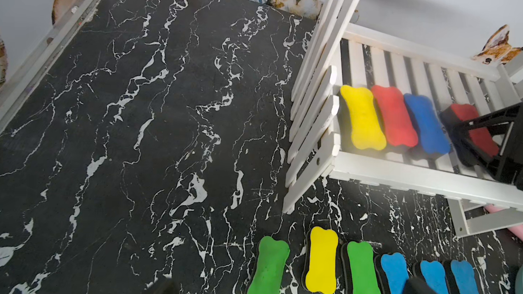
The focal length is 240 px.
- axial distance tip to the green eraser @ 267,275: 12.3 centimeters.
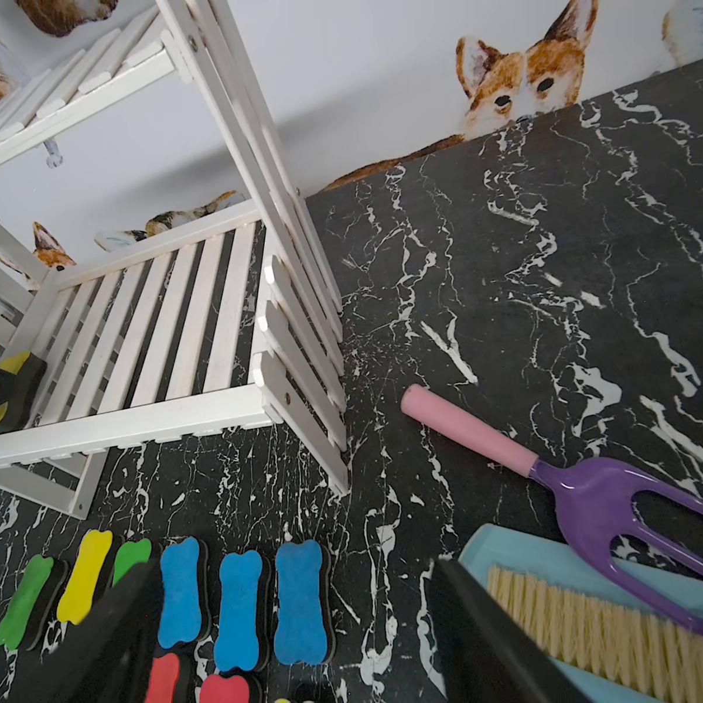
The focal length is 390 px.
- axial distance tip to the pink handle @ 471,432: 17.9 centimeters.
